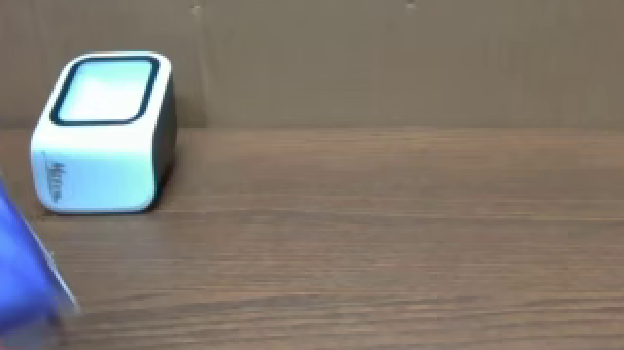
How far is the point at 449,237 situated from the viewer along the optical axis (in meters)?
0.461

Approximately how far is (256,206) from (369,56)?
0.629 feet

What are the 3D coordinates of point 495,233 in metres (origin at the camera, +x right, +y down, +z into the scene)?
(0.129, 0.041, 0.463)

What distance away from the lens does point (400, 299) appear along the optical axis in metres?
0.406

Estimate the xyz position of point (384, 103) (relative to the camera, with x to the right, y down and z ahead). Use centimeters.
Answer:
(7.0, -6.8, 63.4)

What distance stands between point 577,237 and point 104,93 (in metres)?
0.374

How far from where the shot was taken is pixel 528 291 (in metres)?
0.403

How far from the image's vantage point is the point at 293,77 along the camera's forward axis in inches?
24.92

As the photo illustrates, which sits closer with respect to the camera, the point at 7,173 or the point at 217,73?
the point at 7,173

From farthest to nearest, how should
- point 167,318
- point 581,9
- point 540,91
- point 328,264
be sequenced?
1. point 540,91
2. point 581,9
3. point 328,264
4. point 167,318

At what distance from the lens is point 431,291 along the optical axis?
1.346 ft

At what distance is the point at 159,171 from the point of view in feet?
1.741

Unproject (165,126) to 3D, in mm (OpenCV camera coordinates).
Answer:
(-116, -39, 548)

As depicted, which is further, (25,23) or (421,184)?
(25,23)

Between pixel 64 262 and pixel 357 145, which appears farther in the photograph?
pixel 357 145

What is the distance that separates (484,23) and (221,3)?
0.239 m

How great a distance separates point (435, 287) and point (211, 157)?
26.3 cm

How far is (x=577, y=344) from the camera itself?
35.8 cm

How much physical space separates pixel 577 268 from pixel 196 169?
320 millimetres

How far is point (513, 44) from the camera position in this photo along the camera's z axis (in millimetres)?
594

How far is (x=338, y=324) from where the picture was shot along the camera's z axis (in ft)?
1.275

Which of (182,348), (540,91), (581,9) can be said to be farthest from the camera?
(540,91)

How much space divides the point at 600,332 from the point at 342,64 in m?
0.346
